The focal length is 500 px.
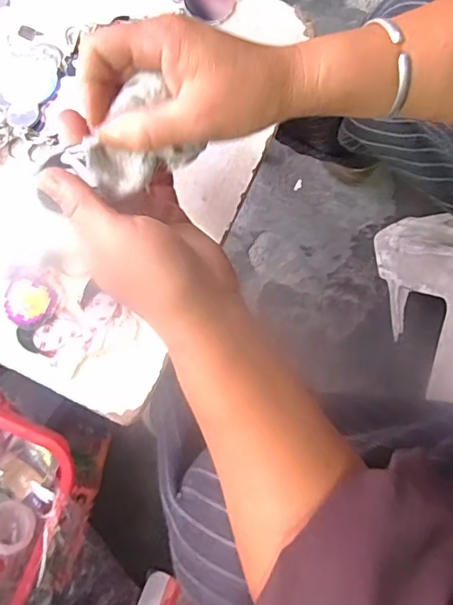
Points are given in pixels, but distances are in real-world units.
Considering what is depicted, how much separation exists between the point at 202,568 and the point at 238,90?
283mm

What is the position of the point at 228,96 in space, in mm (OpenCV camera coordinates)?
(1, -103, 232)

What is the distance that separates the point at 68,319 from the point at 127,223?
5.54 inches

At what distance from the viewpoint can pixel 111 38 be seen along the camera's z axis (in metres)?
0.22

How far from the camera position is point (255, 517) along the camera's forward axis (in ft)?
0.92

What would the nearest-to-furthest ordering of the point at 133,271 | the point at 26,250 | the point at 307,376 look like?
the point at 133,271, the point at 26,250, the point at 307,376

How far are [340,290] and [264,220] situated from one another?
15.3cm

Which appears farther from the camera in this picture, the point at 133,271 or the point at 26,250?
the point at 26,250

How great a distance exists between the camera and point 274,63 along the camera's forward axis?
0.24 m

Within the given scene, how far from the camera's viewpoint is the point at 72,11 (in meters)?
0.34

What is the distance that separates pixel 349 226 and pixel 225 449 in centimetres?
58.5

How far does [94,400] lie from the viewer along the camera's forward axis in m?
0.37

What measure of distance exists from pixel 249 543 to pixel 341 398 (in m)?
0.53

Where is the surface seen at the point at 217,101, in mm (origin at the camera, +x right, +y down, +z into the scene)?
(-5, -100, 231)

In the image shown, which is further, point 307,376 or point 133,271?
point 307,376

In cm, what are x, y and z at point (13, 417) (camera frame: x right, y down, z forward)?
(-19.8, 9.5, 49.9)

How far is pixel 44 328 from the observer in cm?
35.8

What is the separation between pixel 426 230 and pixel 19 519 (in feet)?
1.94

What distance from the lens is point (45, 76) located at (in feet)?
1.09

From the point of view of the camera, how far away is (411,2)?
0.33m

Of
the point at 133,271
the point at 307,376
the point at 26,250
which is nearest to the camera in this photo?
the point at 133,271

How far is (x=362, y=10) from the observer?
0.77 metres
